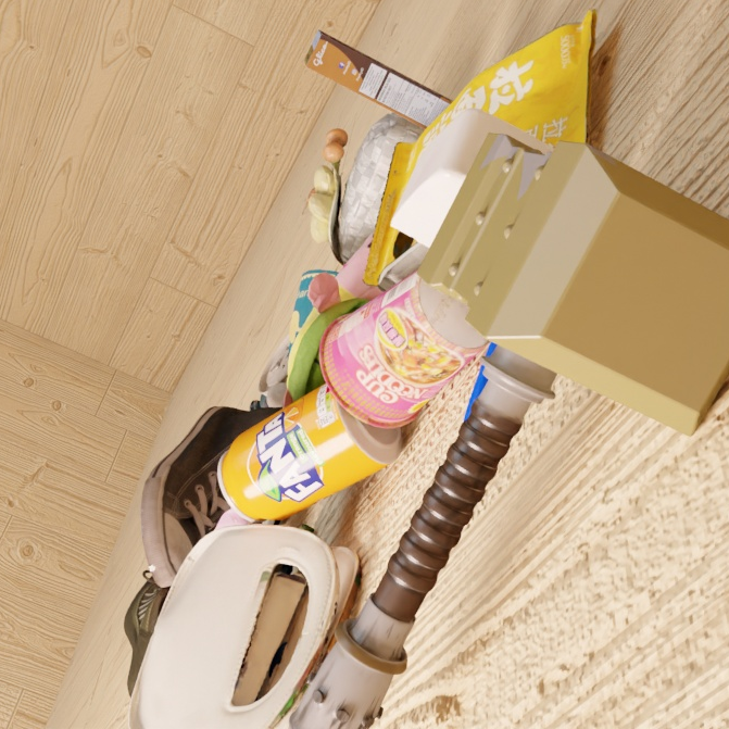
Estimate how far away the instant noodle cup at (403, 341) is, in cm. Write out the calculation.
Endpoints: (343, 408), (459, 300)
Physical size: about 11.5 cm
Size in the image = sqrt((459 - 343)^2 + (408 - 300)^2) = 158 px
Focal length: about 1000 px
Distance = focal length * physical size / size in the image = 1000 * 11.5 / 158 = 72.8 cm
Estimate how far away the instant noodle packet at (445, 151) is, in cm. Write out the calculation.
Endpoints: (594, 11), (365, 282)
Physical size: about 27.4 cm
Size in the image = sqrt((594 - 365)^2 + (282 - 11)^2) = 355 px
Distance = focal length * physical size / size in the image = 1000 * 27.4 / 355 = 77.2 cm
